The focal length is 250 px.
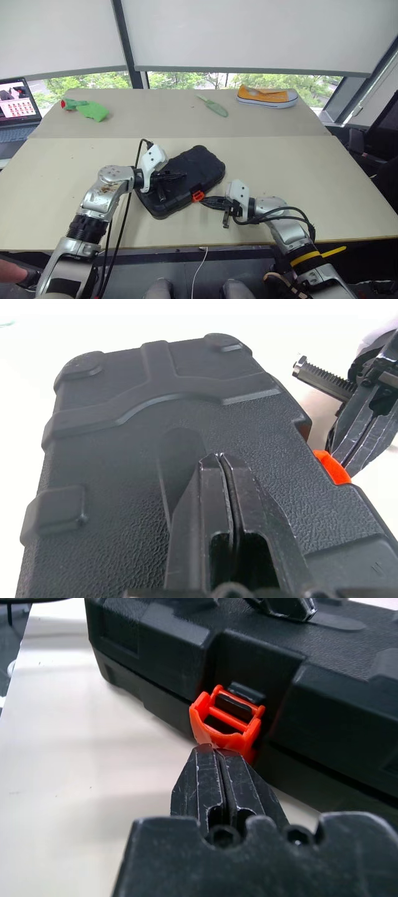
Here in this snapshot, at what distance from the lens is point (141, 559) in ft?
0.29

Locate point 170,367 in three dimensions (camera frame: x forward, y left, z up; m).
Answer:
(0.173, 0.020, 0.058)

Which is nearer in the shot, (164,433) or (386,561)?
(386,561)

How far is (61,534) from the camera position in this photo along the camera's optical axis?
96 millimetres

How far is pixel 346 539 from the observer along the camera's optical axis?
9.0 cm

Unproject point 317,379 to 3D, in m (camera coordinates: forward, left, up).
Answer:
(0.167, -0.082, 0.048)

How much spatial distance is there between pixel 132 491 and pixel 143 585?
38mm

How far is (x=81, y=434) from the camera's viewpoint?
133mm

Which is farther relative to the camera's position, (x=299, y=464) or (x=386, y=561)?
(x=299, y=464)

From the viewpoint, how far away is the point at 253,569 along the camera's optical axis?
0.199 ft

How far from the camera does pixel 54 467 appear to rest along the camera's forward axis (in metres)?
0.12

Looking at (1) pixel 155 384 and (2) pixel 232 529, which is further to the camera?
(1) pixel 155 384

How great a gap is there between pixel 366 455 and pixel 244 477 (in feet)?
0.27

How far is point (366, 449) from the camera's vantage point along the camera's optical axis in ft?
0.41

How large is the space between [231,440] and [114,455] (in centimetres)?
5.9

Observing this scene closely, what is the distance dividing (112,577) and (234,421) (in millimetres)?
91

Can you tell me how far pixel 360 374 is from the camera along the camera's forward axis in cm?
14.9

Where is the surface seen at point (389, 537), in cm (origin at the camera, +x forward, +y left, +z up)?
(9.0, -7.1, -3.3)

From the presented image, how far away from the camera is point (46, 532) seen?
0.10 metres

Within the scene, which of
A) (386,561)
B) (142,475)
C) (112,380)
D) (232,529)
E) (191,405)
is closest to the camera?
(232,529)

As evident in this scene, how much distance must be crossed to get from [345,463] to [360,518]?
3.7 cm

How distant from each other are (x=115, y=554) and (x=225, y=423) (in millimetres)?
81

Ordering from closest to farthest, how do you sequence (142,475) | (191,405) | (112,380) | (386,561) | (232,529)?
(232,529) → (386,561) → (142,475) → (191,405) → (112,380)
